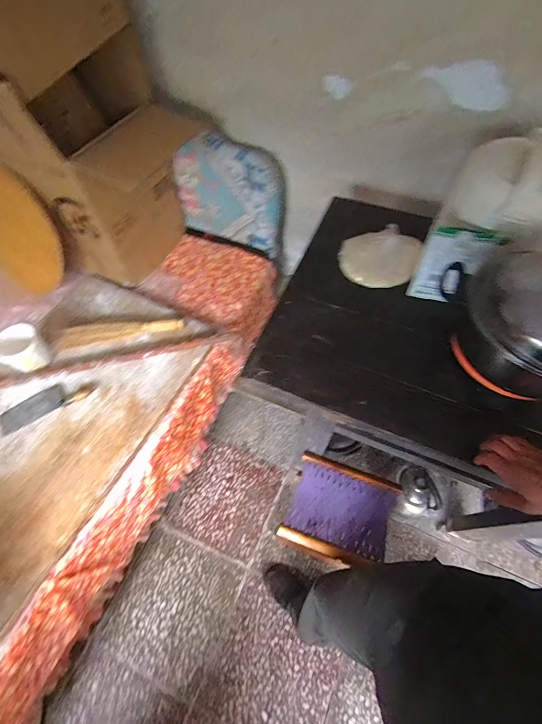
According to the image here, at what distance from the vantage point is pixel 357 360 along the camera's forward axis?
0.783m

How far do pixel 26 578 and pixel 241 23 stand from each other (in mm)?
1613

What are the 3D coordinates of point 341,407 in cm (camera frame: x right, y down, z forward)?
(15.0, 9.6, 72.0)

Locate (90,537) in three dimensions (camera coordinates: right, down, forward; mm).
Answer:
(-509, 494, 953)

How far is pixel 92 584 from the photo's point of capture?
1017 mm

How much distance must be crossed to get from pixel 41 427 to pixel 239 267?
94.6 cm

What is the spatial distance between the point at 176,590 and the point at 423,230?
1.517 meters

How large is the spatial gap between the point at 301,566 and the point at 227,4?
181.8 centimetres

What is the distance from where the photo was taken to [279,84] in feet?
3.847

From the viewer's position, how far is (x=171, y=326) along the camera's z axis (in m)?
1.221

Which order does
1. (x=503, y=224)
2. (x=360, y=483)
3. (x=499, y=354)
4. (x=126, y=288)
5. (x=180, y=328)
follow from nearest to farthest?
(x=499, y=354)
(x=503, y=224)
(x=360, y=483)
(x=180, y=328)
(x=126, y=288)

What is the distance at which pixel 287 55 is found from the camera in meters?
1.075

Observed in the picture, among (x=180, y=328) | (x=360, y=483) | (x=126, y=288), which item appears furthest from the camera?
(x=126, y=288)

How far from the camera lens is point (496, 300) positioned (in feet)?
2.086

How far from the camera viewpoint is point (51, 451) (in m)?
1.021

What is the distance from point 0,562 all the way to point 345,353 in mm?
1032

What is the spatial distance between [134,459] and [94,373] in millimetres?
332

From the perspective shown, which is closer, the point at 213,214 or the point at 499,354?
the point at 499,354

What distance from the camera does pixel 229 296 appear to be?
139.4 centimetres

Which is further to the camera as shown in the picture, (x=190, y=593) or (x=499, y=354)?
(x=190, y=593)

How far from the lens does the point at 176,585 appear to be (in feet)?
4.144

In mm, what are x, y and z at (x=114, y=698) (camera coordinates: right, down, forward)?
(-504, 1079, 1085)

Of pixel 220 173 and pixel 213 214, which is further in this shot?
pixel 213 214
